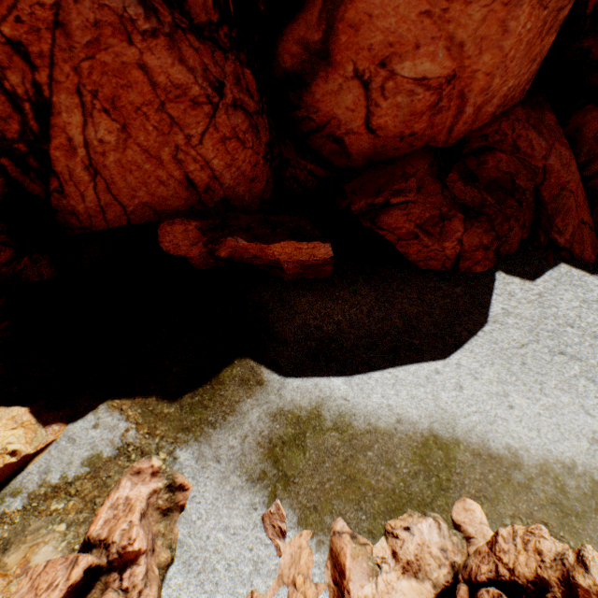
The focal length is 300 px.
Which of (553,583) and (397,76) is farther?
(397,76)

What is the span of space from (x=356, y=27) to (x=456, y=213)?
27.6ft

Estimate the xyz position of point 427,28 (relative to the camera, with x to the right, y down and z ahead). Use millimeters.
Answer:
(4998, -10524, 11633)

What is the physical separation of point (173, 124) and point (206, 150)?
1369 millimetres

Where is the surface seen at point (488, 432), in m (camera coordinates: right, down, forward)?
(5.42, 3.82, 8.57)

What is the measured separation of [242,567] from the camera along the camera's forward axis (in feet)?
22.4

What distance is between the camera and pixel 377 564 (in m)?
6.64

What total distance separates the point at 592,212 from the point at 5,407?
2560cm

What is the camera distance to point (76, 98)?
9.80 m

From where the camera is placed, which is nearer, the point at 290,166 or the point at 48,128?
the point at 48,128

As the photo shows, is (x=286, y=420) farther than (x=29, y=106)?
No

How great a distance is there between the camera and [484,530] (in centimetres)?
680

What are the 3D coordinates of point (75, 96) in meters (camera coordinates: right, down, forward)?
(-7.31, -6.61, 9.77)

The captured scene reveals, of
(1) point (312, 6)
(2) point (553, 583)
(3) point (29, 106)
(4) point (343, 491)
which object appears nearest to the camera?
(2) point (553, 583)

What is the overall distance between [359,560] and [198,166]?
522 inches

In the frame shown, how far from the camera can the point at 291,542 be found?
280 inches

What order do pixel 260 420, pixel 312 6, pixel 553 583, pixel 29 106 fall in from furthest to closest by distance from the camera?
pixel 312 6 > pixel 29 106 > pixel 260 420 > pixel 553 583

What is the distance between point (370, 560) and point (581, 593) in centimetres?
364

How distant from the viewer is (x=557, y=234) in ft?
44.7

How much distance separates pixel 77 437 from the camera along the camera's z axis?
26.2 ft

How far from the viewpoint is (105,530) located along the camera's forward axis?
610 centimetres

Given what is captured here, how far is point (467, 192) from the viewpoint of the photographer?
12.4m

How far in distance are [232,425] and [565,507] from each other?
28.7 feet
